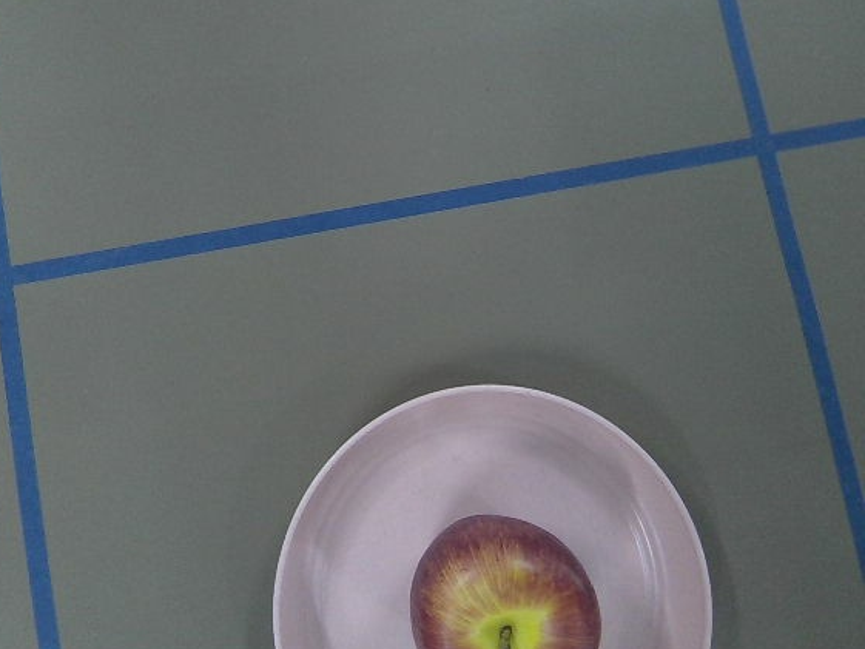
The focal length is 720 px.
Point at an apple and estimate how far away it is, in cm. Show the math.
Location: (506, 594)
Edge pixels: (412, 586), (592, 586)
Apparent span = 592 - 412 = 180 px
Real span: about 7.3 cm
Distance from the camera = focal length * real span / apparent span = 720 * 7.3 / 180 = 29.2 cm
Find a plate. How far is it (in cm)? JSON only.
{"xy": [372, 535], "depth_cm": 34.7}
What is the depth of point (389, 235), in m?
0.37
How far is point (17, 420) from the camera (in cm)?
35.5
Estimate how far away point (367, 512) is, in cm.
34.7
